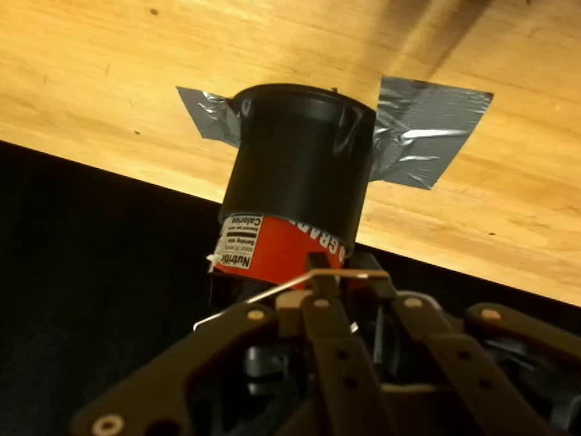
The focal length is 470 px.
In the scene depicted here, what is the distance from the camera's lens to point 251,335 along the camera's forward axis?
111 mm

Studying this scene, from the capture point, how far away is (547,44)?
0.174 meters

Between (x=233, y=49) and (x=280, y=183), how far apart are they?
71 mm

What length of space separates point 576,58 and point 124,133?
31.8 cm

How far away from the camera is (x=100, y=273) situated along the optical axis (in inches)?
28.67

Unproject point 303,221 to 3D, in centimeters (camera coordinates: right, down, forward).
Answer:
(0.6, 0.2, 24.2)

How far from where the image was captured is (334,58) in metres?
0.213

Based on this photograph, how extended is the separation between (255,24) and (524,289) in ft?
1.438

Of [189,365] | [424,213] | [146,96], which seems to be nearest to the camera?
[189,365]

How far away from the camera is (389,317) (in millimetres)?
130

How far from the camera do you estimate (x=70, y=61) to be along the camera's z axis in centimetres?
28.1

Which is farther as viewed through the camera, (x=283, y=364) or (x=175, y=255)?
(x=175, y=255)

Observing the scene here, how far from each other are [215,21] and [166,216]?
58.6 cm

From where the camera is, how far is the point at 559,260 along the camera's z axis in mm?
409

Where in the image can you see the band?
(281,287)

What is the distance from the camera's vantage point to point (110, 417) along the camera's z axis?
0.273 feet

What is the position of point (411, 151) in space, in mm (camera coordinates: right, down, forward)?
(71, -39, 281)

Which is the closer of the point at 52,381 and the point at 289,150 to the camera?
the point at 289,150
